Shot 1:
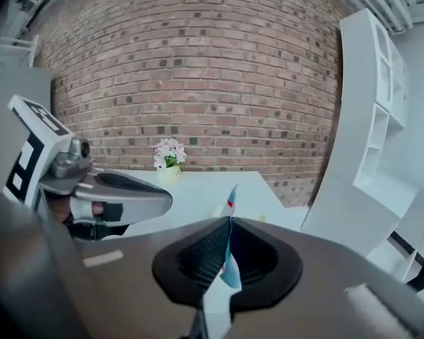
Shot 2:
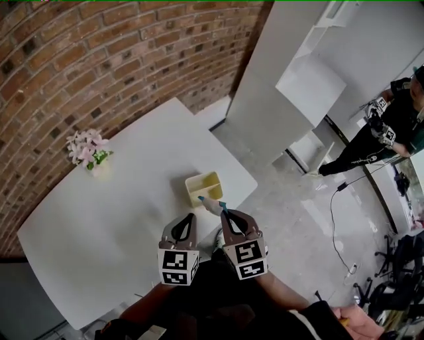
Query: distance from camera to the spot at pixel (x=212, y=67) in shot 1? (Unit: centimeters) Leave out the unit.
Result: 48.7
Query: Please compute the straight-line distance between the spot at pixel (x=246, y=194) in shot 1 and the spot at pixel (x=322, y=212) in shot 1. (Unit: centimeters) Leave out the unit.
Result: 75.4
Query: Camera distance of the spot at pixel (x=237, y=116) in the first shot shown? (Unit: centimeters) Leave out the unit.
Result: 59.2
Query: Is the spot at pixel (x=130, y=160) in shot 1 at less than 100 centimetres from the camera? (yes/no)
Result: yes
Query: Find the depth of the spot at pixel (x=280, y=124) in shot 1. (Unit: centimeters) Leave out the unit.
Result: 60.2
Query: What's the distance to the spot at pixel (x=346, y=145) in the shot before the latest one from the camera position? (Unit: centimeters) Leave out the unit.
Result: 48.1
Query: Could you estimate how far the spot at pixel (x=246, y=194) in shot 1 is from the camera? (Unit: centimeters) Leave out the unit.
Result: 50.6
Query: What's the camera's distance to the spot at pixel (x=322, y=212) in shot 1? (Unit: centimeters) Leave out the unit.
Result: 68.9
